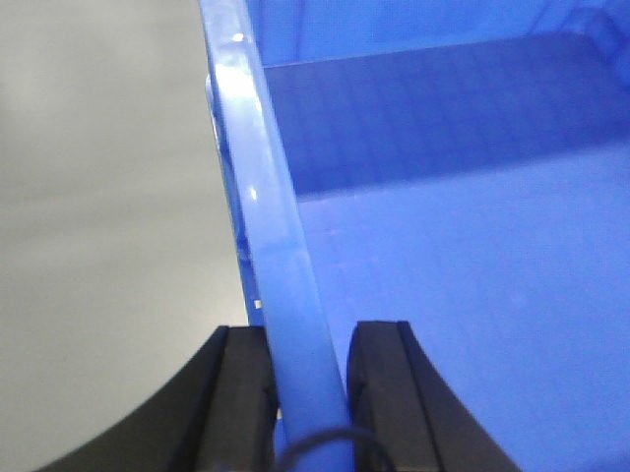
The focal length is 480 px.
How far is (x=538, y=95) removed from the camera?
0.37m

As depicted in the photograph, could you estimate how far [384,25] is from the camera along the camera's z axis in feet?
1.18

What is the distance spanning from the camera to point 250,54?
0.486 feet

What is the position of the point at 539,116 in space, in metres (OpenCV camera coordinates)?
(0.172, -0.071, 0.356)

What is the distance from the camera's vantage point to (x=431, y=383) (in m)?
0.09

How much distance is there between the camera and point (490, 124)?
1.135 feet

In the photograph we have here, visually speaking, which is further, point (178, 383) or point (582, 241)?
point (582, 241)

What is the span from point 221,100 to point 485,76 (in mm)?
293

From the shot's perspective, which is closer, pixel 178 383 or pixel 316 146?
pixel 178 383

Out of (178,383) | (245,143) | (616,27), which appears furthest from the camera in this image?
(616,27)

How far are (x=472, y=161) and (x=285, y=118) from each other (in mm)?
128

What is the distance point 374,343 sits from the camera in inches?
3.97

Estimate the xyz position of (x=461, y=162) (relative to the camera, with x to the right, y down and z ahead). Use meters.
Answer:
(0.105, -0.034, 0.325)

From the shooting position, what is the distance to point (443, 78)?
373mm

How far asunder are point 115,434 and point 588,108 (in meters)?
0.41

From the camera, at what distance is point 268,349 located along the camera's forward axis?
4.12 inches

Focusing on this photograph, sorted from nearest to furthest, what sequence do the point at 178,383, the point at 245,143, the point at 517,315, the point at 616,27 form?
the point at 178,383
the point at 245,143
the point at 517,315
the point at 616,27

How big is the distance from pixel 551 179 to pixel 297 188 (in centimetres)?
17.0

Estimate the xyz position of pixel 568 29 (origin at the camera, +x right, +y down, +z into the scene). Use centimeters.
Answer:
(21.9, -15.2, 40.5)

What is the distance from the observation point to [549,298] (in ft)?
0.95

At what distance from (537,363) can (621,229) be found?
11.6cm

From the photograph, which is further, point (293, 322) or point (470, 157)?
point (470, 157)

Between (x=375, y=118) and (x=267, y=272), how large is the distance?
264mm
